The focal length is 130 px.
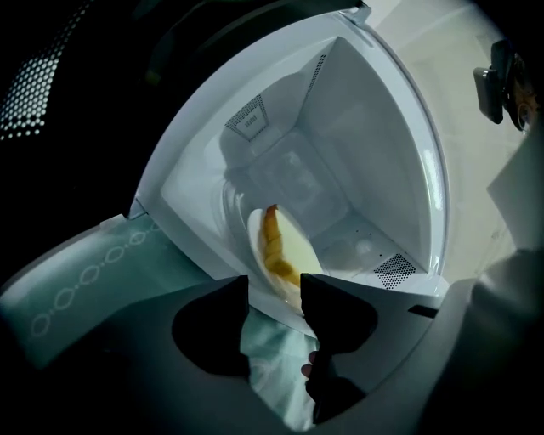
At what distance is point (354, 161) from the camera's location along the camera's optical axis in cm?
19.9

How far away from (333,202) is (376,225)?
0.131 m

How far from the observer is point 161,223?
9.0 centimetres

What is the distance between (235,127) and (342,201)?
0.318m

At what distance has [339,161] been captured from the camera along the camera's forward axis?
24.7 cm

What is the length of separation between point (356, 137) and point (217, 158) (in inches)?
7.79

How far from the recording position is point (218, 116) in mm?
72

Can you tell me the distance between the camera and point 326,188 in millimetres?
328

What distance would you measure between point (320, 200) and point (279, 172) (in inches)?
5.24

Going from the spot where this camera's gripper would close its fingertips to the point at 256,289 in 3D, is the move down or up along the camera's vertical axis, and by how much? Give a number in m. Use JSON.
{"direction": "down", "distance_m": 0.023}

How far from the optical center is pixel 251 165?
1.001ft

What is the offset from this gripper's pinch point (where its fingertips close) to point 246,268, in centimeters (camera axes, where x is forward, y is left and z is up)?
(0.4, 3.3, 0.1)

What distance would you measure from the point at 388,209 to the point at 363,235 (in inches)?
3.36

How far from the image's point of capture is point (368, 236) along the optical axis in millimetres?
235

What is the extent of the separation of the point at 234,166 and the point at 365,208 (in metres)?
0.296

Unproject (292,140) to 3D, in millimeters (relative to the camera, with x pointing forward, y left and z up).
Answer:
(286, -47, 175)

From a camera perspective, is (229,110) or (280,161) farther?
(280,161)

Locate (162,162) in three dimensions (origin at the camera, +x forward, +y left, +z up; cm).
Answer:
(7.2, 7.9, 3.6)

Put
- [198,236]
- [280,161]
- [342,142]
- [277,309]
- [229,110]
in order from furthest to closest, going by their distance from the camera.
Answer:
[280,161] → [342,142] → [277,309] → [198,236] → [229,110]

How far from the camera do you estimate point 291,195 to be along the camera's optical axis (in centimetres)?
34.1

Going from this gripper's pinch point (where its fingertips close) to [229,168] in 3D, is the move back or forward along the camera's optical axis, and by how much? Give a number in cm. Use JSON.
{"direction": "forward", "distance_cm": 9.2}

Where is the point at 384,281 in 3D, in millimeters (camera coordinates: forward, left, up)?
(148, -173, -108)

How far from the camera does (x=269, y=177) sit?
324 millimetres

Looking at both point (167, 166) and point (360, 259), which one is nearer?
point (167, 166)

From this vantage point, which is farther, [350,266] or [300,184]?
[300,184]

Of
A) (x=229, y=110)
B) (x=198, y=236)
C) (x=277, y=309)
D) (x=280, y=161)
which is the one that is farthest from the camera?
(x=280, y=161)

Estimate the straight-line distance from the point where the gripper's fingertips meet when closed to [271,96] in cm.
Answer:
19.4
